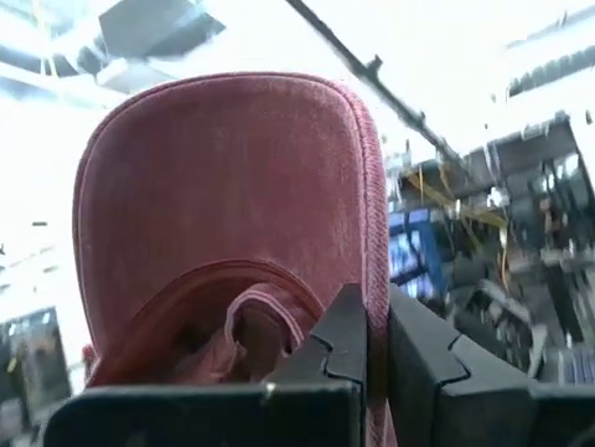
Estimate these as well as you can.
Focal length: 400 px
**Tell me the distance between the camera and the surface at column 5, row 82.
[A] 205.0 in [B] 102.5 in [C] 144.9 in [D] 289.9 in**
B

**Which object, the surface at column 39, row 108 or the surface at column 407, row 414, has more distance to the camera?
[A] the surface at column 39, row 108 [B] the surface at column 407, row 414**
A

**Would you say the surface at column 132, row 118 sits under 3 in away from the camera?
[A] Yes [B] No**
B

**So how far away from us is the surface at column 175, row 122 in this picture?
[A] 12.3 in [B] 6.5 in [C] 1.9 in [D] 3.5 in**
B

